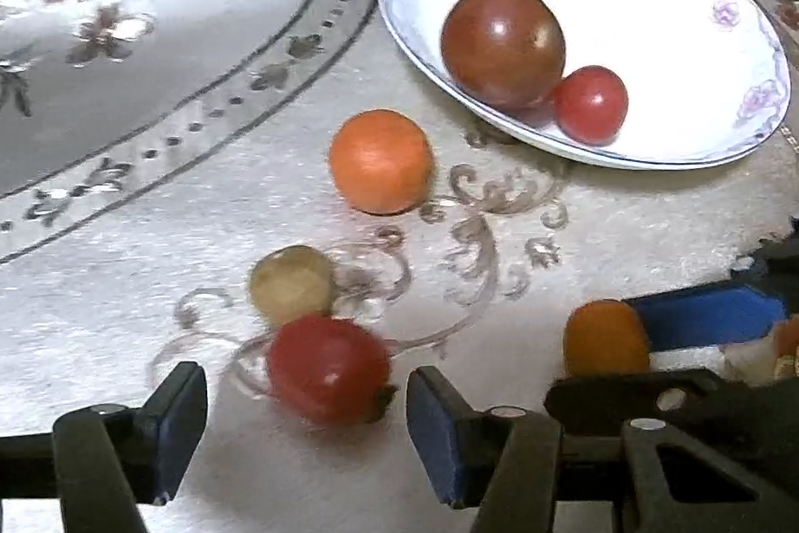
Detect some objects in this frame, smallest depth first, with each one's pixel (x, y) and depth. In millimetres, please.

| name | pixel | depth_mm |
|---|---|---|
| orange fruit | [602, 337] | 155 |
| small red tomato | [326, 369] | 162 |
| light brown round fruit | [289, 283] | 180 |
| orange fruit | [380, 161] | 202 |
| small red tomato | [591, 102] | 207 |

